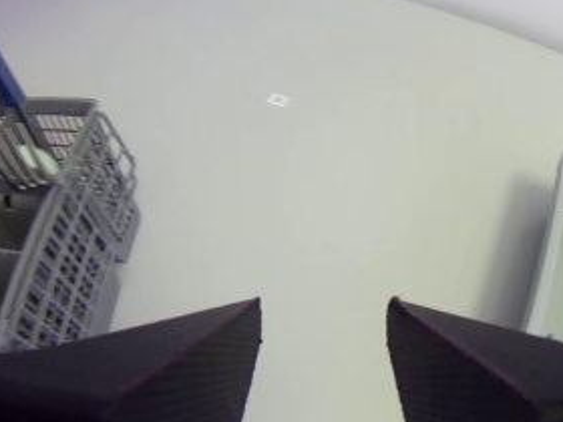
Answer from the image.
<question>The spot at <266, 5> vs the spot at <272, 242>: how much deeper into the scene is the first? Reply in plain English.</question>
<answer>About 21.0 centimeters further away.</answer>
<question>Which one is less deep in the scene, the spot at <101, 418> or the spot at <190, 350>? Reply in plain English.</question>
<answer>Should be the spot at <101, 418>.</answer>
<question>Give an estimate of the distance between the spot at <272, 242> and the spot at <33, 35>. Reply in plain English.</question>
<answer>About 51.1 centimeters.</answer>
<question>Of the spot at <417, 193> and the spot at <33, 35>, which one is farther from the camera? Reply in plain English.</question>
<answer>The spot at <33, 35> is further away.</answer>
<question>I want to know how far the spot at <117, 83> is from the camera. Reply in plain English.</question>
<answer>Approximately 47.1 centimeters.</answer>
